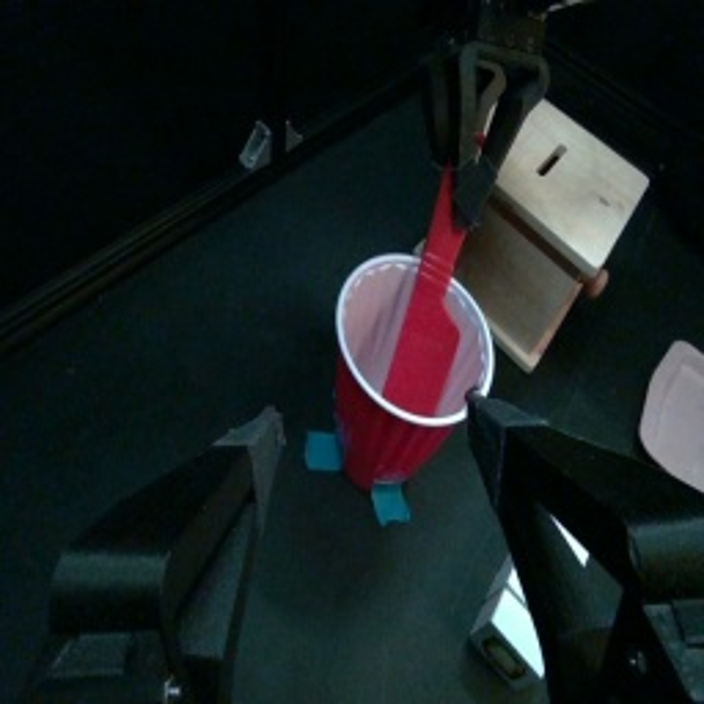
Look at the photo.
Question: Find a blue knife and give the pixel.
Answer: blue knife not visible

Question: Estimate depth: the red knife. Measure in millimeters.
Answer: 282 mm

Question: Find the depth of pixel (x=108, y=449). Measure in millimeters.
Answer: 301 mm

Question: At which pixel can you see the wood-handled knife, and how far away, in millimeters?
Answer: not in frame

